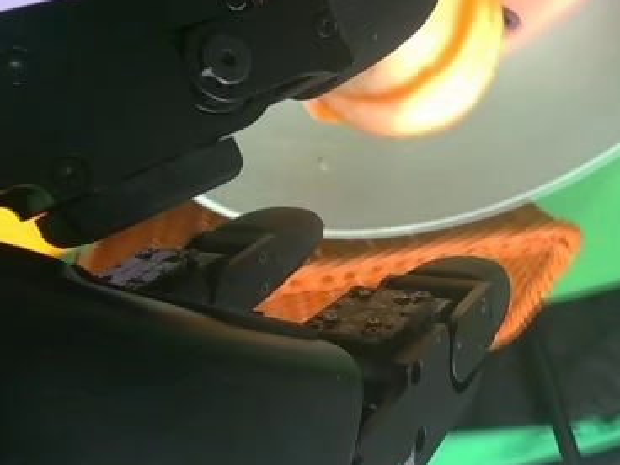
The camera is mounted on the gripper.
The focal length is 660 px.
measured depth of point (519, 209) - 33.6 cm
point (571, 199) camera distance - 49.4 cm
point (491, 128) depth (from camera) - 29.4 cm
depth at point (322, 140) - 29.9 cm
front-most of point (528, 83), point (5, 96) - point (5, 96)
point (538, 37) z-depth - 28.0 cm
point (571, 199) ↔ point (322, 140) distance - 27.8 cm
